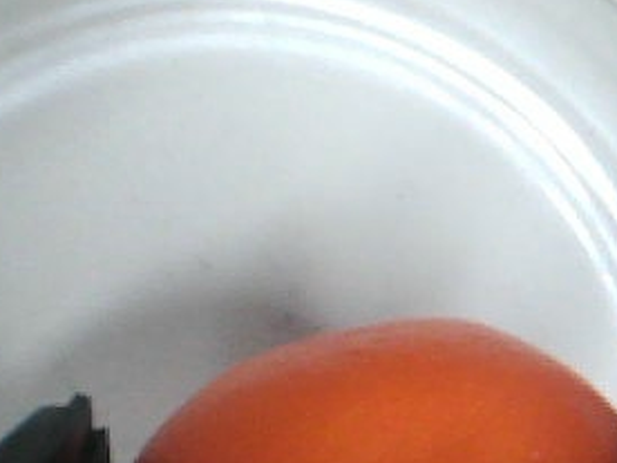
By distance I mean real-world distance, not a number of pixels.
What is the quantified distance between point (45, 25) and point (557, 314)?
0.102 meters

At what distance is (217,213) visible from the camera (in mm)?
187

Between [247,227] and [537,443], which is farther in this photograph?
[247,227]

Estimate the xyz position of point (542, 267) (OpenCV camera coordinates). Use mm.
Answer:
(43, 7, 200)

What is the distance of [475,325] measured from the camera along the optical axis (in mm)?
125

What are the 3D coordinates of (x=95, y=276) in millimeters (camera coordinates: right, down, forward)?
(-34, 7, 179)

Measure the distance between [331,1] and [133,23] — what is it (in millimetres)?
35

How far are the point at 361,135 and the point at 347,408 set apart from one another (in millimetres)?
96

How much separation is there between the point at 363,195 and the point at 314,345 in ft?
0.256

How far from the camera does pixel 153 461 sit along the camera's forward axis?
116 mm

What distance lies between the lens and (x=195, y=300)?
0.601ft

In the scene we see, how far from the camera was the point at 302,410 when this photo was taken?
0.108 meters

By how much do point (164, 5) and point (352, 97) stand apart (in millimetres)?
36

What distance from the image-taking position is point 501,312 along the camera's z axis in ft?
0.652

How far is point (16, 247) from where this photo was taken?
176 mm

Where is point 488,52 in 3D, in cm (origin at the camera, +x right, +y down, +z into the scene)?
(3.3, -3.3, 19.7)

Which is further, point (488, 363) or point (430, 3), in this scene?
point (430, 3)

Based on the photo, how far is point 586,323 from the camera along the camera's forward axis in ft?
0.652

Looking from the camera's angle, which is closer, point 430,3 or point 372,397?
point 372,397

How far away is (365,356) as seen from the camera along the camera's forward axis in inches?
4.51

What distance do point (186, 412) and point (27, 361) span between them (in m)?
0.062
